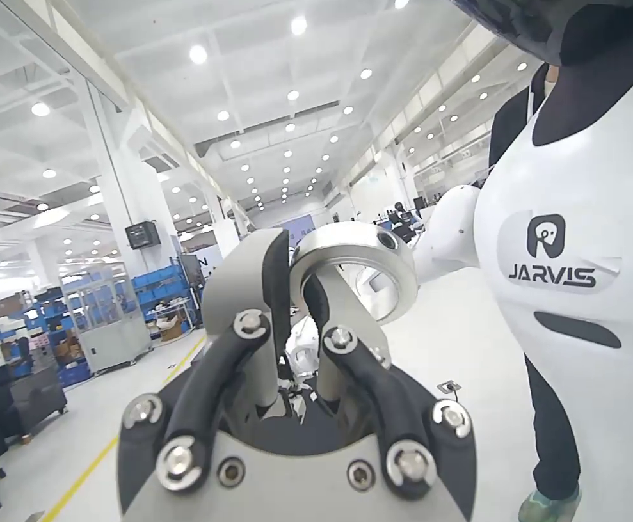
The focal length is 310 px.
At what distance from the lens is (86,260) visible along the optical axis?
22.943 feet

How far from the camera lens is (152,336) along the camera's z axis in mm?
6697

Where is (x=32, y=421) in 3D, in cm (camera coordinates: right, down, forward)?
(-349.7, 199.7, 334.3)

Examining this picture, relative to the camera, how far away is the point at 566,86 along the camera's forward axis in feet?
0.852

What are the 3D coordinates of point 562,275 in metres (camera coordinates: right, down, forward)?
(0.171, 0.010, 0.216)

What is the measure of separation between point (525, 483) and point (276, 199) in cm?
768.0

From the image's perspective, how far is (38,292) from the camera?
620.0 cm

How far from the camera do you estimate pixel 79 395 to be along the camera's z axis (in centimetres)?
446.6

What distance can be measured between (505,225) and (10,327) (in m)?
5.595

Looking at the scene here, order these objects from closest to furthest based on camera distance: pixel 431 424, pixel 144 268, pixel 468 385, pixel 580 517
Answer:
pixel 431 424, pixel 580 517, pixel 468 385, pixel 144 268

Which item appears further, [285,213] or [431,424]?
[285,213]

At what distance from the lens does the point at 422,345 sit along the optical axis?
113.84 inches

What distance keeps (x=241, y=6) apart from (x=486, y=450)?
224.39 inches

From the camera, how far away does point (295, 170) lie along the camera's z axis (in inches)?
327.12

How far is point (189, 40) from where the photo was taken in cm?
449.4

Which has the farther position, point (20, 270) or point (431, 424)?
point (20, 270)

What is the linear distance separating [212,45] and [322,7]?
1837 millimetres

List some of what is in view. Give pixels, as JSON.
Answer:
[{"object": "large silver ring", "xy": [357, 244]}]
